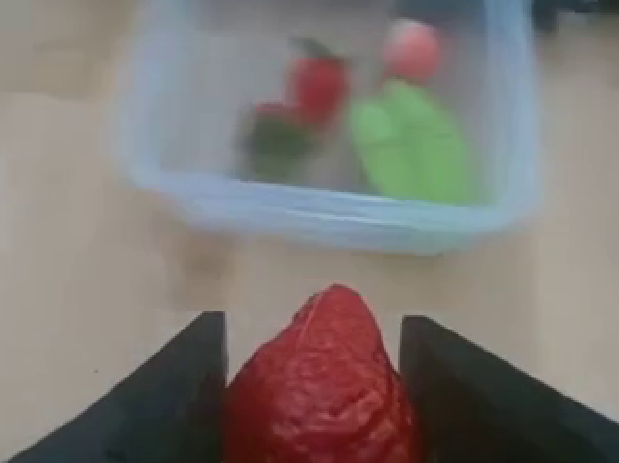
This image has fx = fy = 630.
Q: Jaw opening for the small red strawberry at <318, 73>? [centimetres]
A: Around 3.2 cm
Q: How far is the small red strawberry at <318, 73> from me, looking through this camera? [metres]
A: Around 0.320 m
